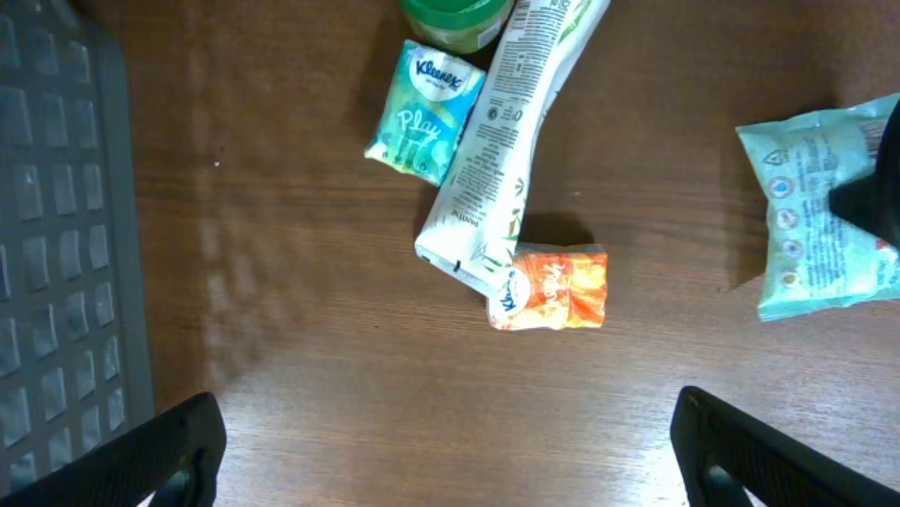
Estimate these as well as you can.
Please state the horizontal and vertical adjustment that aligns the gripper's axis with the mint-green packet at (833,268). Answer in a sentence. The in-plane displacement from the gripper axis to the mint-green packet at (833,268) amounts to 216mm right and 47mm down.
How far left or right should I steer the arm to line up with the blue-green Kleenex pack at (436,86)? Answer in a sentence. It comes to 8mm left.
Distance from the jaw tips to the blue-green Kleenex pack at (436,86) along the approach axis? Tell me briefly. About 212mm.
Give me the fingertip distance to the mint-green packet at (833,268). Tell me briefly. Around 271mm, I'd say.
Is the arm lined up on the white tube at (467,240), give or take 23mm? No
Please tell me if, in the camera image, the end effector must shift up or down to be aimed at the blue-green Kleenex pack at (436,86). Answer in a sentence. Shift up, then it points at the blue-green Kleenex pack at (436,86).
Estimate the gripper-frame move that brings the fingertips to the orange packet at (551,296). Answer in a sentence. Using the gripper's own axes, the move from the fingertips to the orange packet at (551,296) is 65mm right, 80mm down and 180mm forward.
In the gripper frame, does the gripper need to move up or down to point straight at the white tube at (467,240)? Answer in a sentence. In the gripper's frame, the vertical direction toward the white tube at (467,240) is down.
